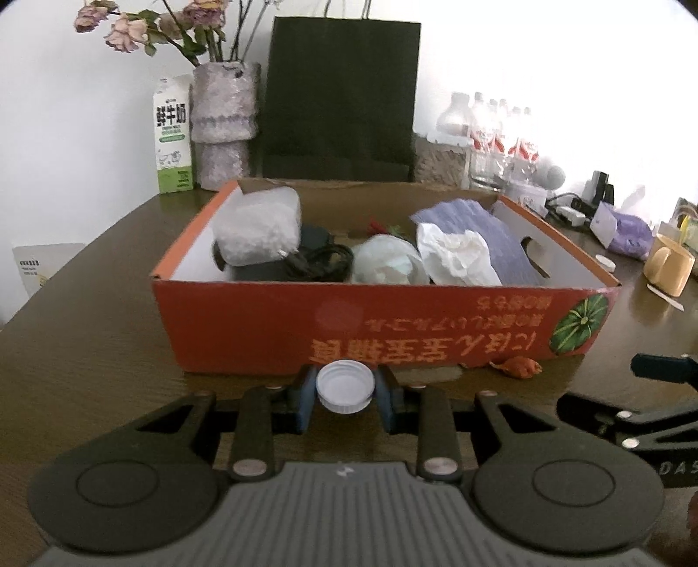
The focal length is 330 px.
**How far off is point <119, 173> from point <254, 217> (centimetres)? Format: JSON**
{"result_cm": 63.5}

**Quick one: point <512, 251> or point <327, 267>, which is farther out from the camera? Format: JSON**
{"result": "point <512, 251>"}

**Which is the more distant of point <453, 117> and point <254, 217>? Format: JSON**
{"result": "point <453, 117>"}

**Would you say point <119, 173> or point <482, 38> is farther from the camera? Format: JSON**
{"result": "point <119, 173>"}

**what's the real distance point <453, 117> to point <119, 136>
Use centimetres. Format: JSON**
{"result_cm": 75.8}

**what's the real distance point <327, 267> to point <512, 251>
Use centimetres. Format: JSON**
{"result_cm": 17.8}

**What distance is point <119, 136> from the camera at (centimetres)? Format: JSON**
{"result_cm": 56.7}

